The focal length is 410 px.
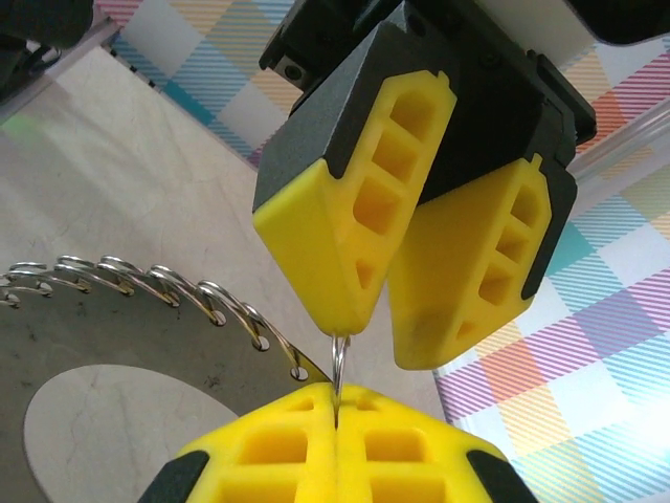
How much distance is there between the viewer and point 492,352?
0.74m

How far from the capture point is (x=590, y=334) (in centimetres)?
64.6

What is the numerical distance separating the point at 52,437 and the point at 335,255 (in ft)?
0.87

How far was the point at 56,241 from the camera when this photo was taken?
327 mm

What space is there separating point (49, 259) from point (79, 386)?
10.3 cm

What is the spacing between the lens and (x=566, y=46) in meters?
0.12

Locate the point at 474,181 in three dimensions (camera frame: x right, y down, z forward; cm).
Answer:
(4.2, -2.1, 12.0)

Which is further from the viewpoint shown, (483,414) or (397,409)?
(483,414)

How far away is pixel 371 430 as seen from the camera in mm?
71

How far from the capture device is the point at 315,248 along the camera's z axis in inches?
3.50

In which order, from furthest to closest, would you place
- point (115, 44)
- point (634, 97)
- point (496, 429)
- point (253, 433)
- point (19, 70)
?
point (634, 97) > point (496, 429) > point (115, 44) > point (19, 70) > point (253, 433)

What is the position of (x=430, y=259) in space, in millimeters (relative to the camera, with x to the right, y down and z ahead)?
(30, 2, 122)

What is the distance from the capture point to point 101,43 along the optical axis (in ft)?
1.75

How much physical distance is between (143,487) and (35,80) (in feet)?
1.28

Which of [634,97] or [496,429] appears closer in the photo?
[496,429]

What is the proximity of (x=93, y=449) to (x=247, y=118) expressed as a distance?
55.6cm

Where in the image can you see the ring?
(178, 285)

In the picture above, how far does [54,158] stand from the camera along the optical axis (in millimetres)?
371
